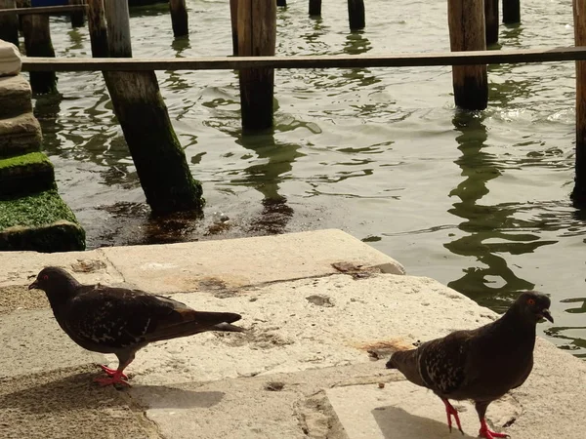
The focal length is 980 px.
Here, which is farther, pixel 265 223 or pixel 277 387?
pixel 265 223

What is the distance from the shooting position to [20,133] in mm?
6715

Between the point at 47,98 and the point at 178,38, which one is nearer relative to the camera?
the point at 47,98

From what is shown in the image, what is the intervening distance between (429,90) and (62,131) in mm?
4973

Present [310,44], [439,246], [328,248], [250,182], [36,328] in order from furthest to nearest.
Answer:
[310,44] > [250,182] > [439,246] > [328,248] > [36,328]

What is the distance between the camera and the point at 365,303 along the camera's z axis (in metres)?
4.59

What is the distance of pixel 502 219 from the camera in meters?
7.96

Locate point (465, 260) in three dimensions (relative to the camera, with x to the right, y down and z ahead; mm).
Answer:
(1238, 298, 7020)

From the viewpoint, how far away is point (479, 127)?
1112 cm

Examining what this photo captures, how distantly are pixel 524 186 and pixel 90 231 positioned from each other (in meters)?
3.86

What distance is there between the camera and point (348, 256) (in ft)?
17.3

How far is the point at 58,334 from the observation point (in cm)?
427

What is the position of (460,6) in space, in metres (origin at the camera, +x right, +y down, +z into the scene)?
(1.77, -2.25, 10.30)

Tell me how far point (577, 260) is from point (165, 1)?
70.5 ft

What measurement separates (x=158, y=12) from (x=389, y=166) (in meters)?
16.3

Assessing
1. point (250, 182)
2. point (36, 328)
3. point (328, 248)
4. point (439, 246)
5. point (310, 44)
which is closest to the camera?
point (36, 328)

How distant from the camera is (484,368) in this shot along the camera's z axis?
3.27m

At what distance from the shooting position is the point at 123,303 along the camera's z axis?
12.5ft

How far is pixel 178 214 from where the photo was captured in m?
8.16

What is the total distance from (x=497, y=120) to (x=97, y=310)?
8.29 meters

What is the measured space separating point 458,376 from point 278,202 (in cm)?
547

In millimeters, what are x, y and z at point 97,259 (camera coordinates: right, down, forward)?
(-1051, 212, 5246)
